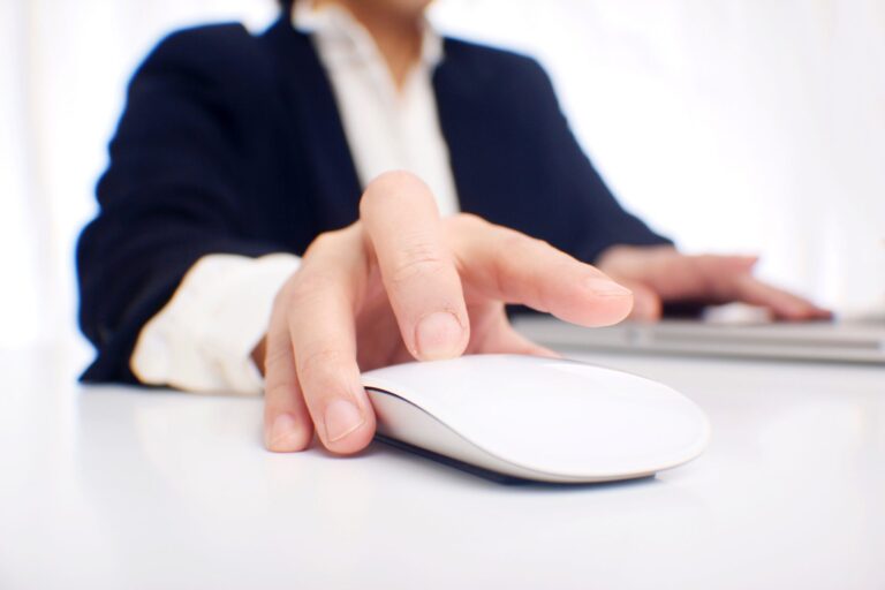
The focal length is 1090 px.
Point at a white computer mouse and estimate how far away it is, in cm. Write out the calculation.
Pixel: (536, 417)
Endpoints: (370, 396), (705, 435)
Span in pixels = √((705 − 370)² + (435 − 396)²) = 337 px
Real span ≈ 8.5 cm
Distance from the camera = focal length × real span / span in pixels = 1090 × 8.5 / 337 = 27.5 cm
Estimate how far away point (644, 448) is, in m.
0.268
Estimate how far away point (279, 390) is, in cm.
32.0
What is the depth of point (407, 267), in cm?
31.3
